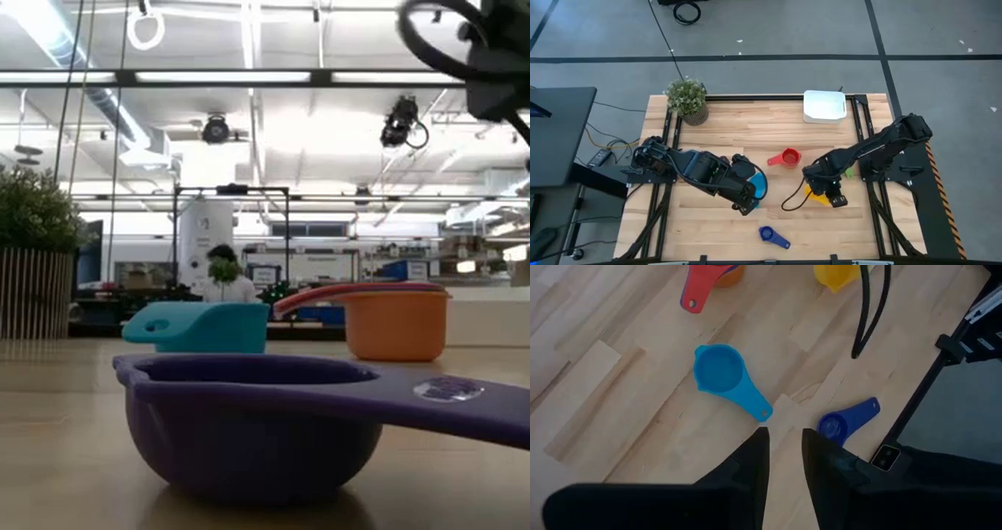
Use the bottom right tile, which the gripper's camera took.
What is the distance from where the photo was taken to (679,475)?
37.1cm

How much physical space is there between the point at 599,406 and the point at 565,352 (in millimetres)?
93

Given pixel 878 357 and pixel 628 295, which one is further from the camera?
pixel 878 357

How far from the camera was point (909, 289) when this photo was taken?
1.422 feet

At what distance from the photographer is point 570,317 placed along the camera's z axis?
1.152 feet

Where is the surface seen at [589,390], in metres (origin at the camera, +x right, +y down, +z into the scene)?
(-0.267, -0.013, 0.354)

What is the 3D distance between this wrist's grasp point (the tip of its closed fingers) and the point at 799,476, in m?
0.31

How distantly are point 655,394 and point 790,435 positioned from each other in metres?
0.23

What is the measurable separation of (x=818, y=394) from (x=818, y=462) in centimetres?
33.0

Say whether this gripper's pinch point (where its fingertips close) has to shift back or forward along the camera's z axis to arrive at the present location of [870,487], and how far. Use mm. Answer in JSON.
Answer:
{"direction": "back", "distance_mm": 51}

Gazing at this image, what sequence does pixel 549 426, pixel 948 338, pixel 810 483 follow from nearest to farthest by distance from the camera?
pixel 810 483 → pixel 549 426 → pixel 948 338

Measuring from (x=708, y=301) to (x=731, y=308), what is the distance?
3.8cm

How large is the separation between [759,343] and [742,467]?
34.3 centimetres

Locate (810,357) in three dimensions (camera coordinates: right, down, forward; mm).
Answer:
(73, -70, 404)

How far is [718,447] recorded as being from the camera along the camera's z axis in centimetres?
38.0

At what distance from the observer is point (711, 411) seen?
379 mm

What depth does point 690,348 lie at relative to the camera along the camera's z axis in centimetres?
37.6

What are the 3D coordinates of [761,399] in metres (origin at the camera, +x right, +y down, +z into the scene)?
(-0.009, 0.001, 0.358)

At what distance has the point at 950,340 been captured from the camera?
1.425 ft

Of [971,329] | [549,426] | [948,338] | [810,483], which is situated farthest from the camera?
[971,329]

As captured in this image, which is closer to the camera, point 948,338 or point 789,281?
point 789,281

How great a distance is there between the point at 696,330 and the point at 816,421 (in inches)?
9.66

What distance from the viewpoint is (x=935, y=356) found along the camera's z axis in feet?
1.44

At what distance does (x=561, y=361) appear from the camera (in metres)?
0.35

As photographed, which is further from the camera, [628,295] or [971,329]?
[971,329]

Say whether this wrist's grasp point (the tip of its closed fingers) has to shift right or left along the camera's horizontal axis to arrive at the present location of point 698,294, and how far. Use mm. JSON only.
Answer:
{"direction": "left", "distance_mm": 104}

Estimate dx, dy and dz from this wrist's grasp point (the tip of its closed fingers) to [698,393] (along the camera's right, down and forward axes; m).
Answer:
(-0.119, -0.029, 0.267)
